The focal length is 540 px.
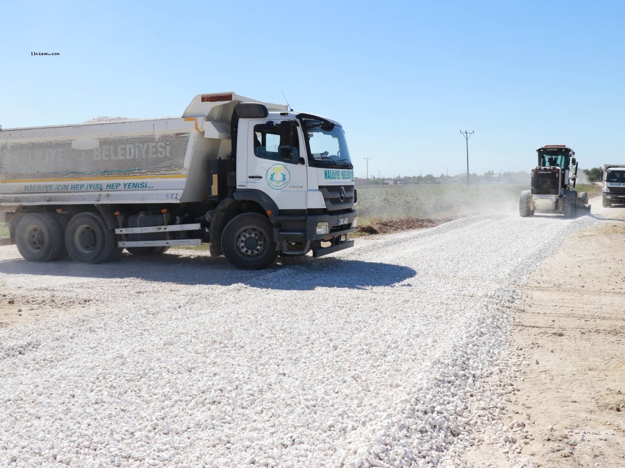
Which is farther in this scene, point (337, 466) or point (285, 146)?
point (285, 146)

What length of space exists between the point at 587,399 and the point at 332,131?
7.74m

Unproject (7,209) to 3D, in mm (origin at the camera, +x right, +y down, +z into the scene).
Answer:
(-7560, -612, 13591)

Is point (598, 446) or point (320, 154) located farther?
point (320, 154)

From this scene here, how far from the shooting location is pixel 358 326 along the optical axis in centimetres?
669

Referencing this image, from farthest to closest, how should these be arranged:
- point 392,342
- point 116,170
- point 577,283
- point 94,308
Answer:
point 116,170 → point 577,283 → point 94,308 → point 392,342

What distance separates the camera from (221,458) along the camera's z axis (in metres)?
3.57

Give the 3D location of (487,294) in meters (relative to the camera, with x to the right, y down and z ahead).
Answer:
(2.81, 0.97, 8.71)

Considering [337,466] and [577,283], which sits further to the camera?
[577,283]

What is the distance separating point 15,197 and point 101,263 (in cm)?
288

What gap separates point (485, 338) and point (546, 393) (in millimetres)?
1438

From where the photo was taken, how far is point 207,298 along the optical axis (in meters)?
8.39

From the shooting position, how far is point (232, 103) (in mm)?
11446

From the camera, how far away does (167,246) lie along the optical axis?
13.6 metres

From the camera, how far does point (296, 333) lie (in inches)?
251

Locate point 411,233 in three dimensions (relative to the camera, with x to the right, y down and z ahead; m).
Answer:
(3.42, -0.01, 18.80)

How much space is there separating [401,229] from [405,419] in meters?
17.0

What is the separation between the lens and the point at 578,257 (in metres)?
13.1

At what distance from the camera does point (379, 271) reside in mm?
10990

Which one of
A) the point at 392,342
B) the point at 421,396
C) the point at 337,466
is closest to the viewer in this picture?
the point at 337,466

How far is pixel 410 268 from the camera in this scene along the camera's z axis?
37.1ft

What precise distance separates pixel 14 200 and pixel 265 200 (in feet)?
22.5

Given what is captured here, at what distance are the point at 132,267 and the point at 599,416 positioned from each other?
403 inches
